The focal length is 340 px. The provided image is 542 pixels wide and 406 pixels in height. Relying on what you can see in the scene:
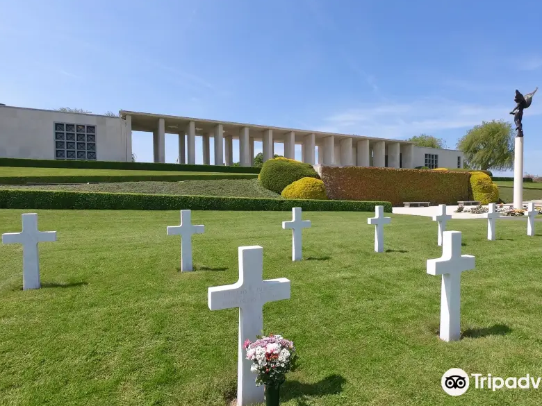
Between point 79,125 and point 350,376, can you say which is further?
point 79,125

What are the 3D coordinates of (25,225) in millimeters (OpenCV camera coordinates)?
(-3316, 301, 4700)

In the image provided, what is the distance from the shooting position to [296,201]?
15262 millimetres

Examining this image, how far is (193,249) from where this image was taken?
22.9 ft

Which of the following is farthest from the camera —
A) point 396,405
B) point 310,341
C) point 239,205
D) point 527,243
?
point 239,205

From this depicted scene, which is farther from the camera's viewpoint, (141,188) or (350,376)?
(141,188)

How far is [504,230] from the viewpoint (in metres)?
10.0

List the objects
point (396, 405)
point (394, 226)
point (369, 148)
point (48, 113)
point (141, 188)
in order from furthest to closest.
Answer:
1. point (369, 148)
2. point (48, 113)
3. point (141, 188)
4. point (394, 226)
5. point (396, 405)

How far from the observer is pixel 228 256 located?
6.47 metres

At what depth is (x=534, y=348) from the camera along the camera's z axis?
2.89m

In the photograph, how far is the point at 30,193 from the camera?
12258 millimetres

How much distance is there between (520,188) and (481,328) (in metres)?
19.9

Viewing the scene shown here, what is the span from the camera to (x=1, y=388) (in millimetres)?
2537

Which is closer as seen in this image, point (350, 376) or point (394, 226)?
point (350, 376)

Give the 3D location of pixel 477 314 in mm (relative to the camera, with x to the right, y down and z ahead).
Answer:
(2325, 1249, 3688)

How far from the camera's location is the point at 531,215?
9.02m

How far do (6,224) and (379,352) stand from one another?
33.2 ft

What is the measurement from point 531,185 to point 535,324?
45728 mm

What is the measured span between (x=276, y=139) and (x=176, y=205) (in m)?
28.4

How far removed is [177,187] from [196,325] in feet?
52.4

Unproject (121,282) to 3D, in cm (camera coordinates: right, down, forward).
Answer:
(-208, 112, 481)

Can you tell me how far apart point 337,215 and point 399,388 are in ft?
38.4

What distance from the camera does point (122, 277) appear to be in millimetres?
5019
